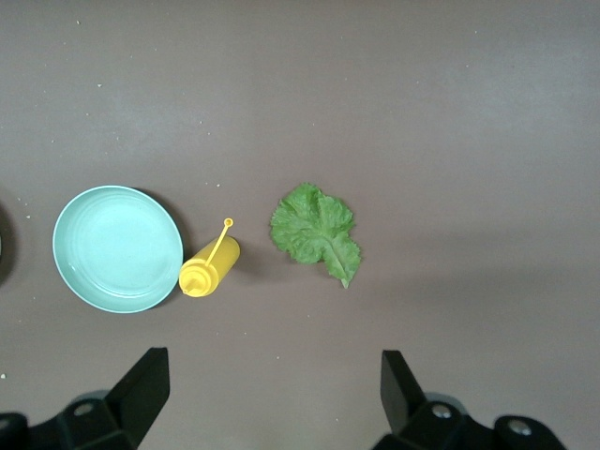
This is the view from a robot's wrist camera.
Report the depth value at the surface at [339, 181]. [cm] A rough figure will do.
54 cm
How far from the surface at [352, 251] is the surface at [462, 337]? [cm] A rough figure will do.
23 cm
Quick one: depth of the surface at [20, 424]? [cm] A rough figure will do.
11 cm
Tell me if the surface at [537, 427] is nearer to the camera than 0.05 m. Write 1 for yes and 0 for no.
0
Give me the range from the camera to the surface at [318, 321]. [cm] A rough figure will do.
58 cm
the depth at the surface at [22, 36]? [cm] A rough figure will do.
52 cm
